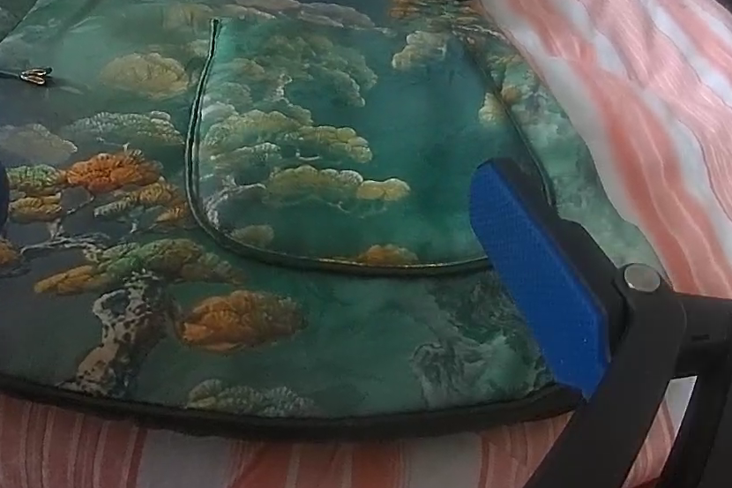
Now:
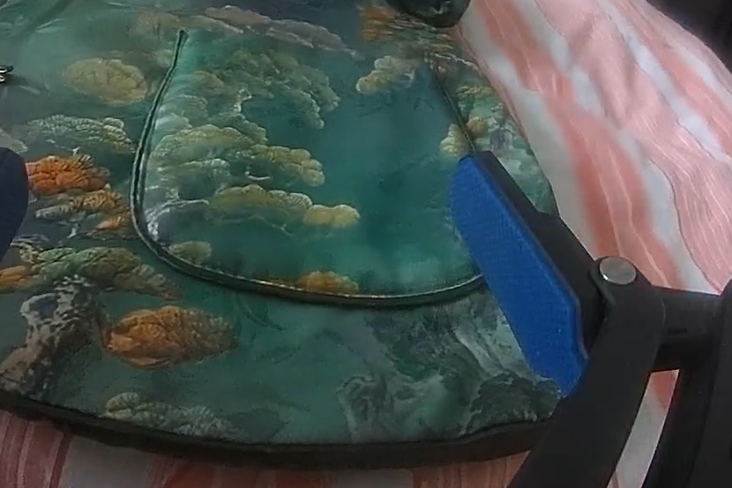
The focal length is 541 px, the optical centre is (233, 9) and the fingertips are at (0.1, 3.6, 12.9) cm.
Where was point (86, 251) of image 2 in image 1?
[150, 245]
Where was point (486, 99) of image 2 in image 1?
[517, 67]
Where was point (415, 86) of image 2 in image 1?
[448, 59]
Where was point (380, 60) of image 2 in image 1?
[412, 35]
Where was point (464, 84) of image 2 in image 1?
[493, 54]
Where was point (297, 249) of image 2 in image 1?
[354, 225]
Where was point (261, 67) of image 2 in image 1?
[298, 50]
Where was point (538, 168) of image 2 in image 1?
[574, 131]
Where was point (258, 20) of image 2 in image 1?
[288, 5]
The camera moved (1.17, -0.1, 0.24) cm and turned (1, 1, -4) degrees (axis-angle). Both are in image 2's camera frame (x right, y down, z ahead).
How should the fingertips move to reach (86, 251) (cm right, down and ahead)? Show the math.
Match in image 1: (150, 245)
Lens distortion: too large to triangulate
Estimated depth: about 15.0 cm
Right of the camera: about -4.5 cm
Down from the camera: about 7.5 cm
From the fingertips = (right, down, depth) - fingertips = (-4.5, 7.5, 15.0) - (0.1, 3.6, 12.9) = (-4.6, 3.9, 2.1) cm
Is that point where the fingertips would close? no
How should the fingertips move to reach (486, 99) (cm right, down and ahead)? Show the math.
Match in image 1: (517, 67)
Lens distortion: too large to triangulate
Estimated depth: about 25.9 cm
Right of the camera: about 13.2 cm
Down from the camera: about 4.7 cm
From the fingertips = (right, down, depth) - fingertips = (13.2, 4.7, 25.9) - (0.1, 3.6, 12.9) = (13.1, 1.1, 13.0) cm
Is that point where the fingertips would close? no
